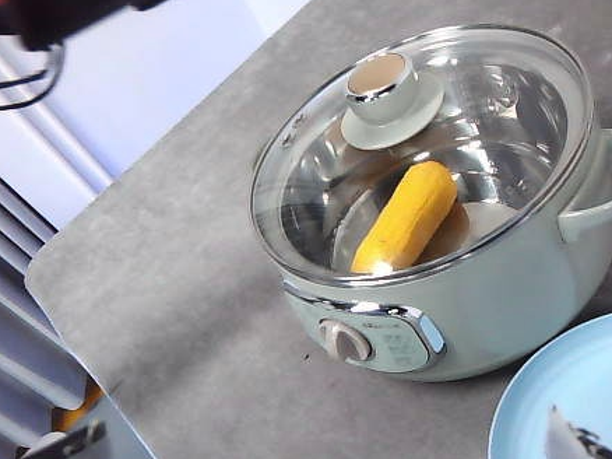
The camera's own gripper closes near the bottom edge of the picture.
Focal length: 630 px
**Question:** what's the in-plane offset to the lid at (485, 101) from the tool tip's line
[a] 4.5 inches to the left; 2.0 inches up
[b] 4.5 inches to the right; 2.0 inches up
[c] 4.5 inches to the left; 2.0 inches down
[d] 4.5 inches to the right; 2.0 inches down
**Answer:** [b]

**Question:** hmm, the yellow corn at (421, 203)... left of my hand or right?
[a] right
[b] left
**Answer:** [a]

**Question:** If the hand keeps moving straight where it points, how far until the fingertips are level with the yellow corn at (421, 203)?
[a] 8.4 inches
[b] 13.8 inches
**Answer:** [b]

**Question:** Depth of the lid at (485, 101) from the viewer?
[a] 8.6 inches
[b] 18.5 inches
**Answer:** [b]

